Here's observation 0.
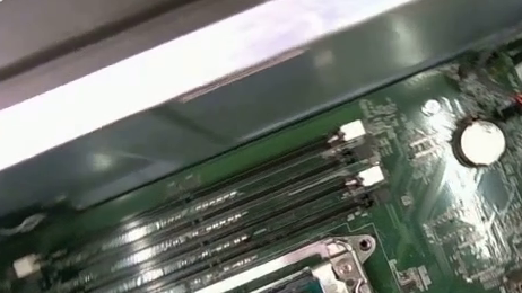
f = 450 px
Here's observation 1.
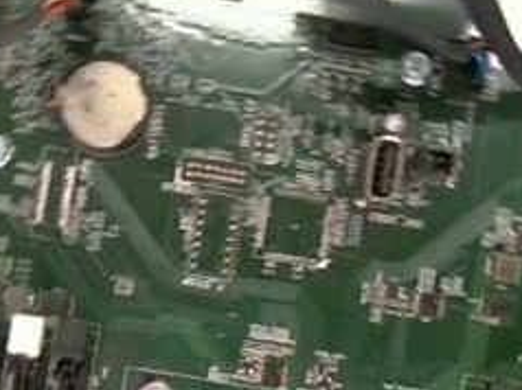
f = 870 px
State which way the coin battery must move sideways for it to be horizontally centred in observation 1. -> Right.
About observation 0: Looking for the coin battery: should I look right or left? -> Right.
